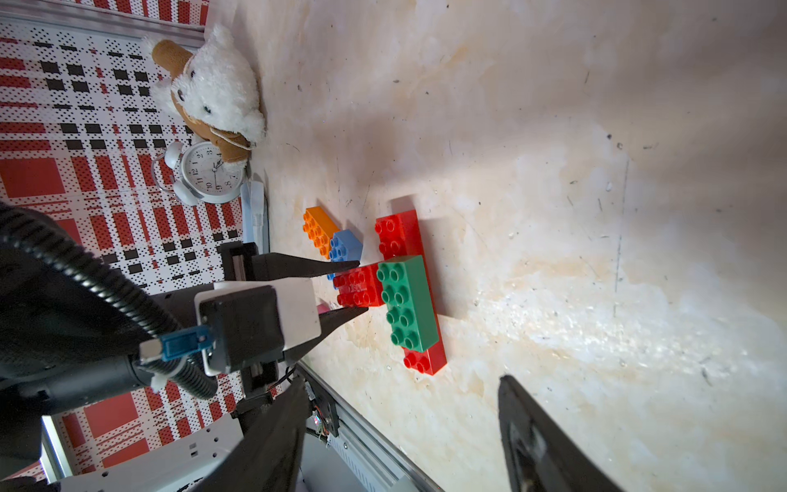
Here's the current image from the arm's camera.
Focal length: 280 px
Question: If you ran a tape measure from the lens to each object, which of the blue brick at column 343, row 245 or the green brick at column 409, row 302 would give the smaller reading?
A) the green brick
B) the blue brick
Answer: A

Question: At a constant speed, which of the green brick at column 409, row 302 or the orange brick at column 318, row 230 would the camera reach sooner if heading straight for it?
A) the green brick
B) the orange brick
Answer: A

